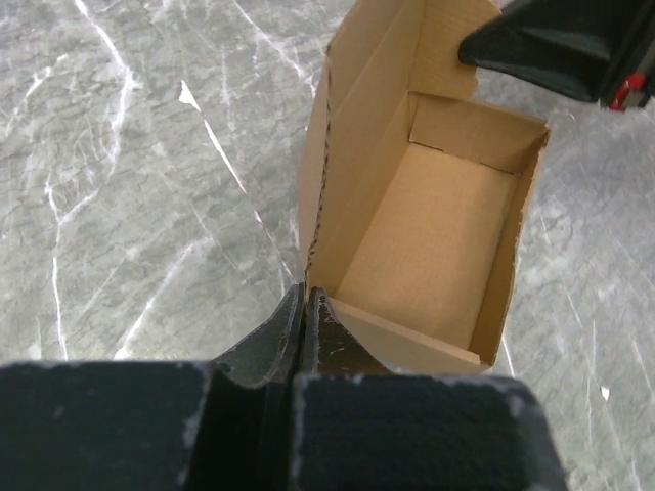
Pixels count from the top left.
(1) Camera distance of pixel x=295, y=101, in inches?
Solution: Approximately 12.3 in.
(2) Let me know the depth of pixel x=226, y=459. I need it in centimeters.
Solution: Approximately 4.5 cm.
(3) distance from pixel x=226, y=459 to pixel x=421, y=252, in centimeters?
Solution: Approximately 25.1 cm.
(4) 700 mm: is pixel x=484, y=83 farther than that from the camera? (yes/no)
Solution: No.
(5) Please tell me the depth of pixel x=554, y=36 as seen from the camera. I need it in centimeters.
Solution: Approximately 20.3 cm.
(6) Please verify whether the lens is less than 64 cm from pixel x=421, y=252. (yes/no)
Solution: Yes.
